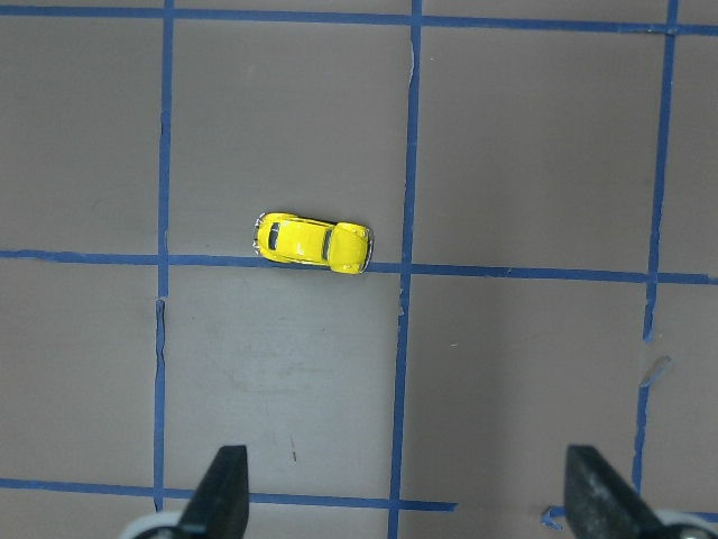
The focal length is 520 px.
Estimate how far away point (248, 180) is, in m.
0.514
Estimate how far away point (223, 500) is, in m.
0.122
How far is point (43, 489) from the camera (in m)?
0.532
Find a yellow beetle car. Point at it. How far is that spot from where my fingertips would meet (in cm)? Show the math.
Where the fingertips would meet: pixel (402, 458), depth ≈ 16.0 cm
Yellow beetle car: pixel (285, 236), depth ≈ 47.9 cm
Forward = object depth - fingertip depth = 47.9 - 16.0 = 31.9 cm
Right of the fingertips ≈ -8.3 cm
Down from the fingertips ≈ -9.0 cm
Distance = sqrt(forward^2 + right^2 + down^2) = sqrt(31.9^2 + (-8.3)^2 + (-9.0)^2) = 34.2 cm
